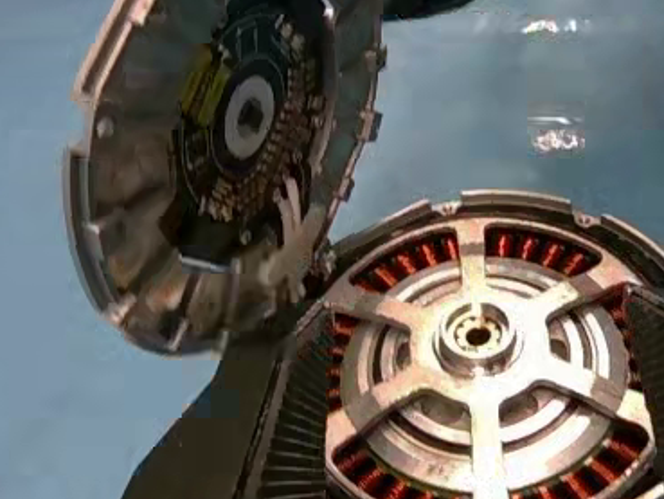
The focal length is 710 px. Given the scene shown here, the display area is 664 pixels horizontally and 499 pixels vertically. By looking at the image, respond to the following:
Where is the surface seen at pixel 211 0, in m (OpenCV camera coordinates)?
(-0.017, -0.036, 0.104)

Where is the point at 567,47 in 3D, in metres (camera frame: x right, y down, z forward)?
(0.090, -0.077, 0.262)

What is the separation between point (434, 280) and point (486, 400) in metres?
0.03

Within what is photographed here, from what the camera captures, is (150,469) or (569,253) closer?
(150,469)

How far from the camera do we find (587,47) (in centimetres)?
26.0

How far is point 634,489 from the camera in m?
0.12

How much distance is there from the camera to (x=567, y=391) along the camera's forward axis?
13.1 cm

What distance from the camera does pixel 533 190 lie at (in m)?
0.21

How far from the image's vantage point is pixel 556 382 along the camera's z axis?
0.13 m

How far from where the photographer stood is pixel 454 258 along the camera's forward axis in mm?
160

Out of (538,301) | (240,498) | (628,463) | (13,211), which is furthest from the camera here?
(13,211)

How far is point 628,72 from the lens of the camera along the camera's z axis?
245 mm

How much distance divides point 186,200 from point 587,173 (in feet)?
0.45

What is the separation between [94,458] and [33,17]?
0.28 meters

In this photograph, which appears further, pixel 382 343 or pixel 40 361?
pixel 40 361

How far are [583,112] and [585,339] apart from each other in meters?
0.12

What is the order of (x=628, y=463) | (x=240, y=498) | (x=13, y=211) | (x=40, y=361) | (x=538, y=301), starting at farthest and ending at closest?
(x=13, y=211) → (x=40, y=361) → (x=538, y=301) → (x=628, y=463) → (x=240, y=498)

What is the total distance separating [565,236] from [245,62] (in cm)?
8.0

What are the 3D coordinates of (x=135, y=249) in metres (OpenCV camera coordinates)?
(-0.028, 0.000, 0.107)

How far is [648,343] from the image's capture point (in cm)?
10.0

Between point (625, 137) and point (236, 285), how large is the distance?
5.73 inches

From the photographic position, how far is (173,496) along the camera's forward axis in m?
0.07
